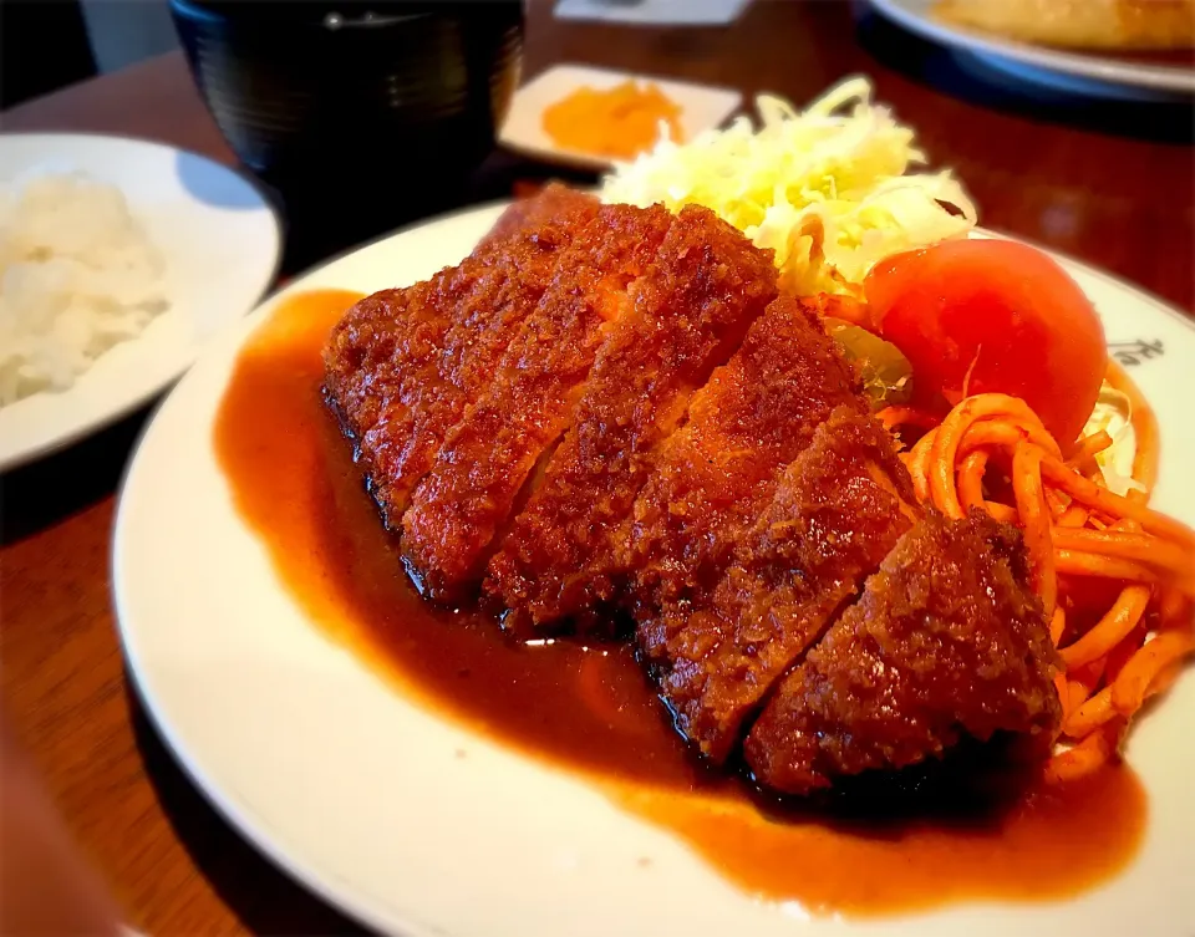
The camera depth at the food on background plate @ <614, 120> is 17.0 in.
The nearer to the camera, of the white plate @ <575, 77> and the fried cutlet slice @ <631, 418>, is the fried cutlet slice.
Between the tomato wedge and the shredded cabbage @ <807, 186>, the one that comes first in depth is the tomato wedge.
